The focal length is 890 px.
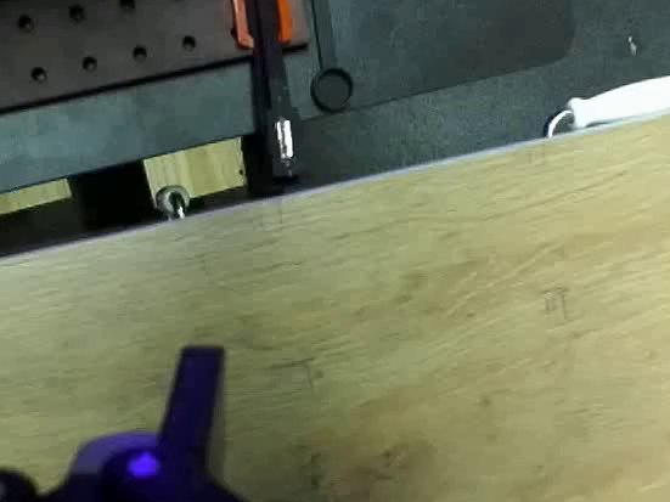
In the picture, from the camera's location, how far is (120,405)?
37.9 cm

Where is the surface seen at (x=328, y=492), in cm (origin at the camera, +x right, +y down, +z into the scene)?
(-0.3, 11.1, 40.2)

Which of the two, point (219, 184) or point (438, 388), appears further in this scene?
point (219, 184)

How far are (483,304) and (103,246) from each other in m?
0.17

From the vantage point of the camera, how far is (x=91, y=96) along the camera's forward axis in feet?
1.83

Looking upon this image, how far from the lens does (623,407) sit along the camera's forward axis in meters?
0.44

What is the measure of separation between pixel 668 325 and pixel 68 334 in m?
0.28

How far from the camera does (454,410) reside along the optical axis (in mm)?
416

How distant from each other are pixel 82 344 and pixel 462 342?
0.565ft

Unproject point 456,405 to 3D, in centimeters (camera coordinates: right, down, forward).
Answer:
(5.6, 7.2, 41.6)

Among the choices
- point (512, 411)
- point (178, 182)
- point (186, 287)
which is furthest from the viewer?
point (178, 182)

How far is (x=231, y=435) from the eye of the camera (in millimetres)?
391

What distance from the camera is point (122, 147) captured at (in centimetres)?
56.0

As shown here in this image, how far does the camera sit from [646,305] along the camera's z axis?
0.44 metres

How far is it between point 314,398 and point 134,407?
3.16 inches

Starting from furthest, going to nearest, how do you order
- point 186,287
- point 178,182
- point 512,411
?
point 178,182
point 512,411
point 186,287

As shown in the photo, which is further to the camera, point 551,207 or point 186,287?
point 551,207

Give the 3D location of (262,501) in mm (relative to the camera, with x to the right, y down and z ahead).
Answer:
(-33, 113, 395)

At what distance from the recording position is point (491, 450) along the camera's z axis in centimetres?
42.1

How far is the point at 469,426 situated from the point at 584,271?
0.09 m

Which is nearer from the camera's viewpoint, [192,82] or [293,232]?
[293,232]

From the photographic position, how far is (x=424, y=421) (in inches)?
16.25

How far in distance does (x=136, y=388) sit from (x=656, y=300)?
0.819 ft
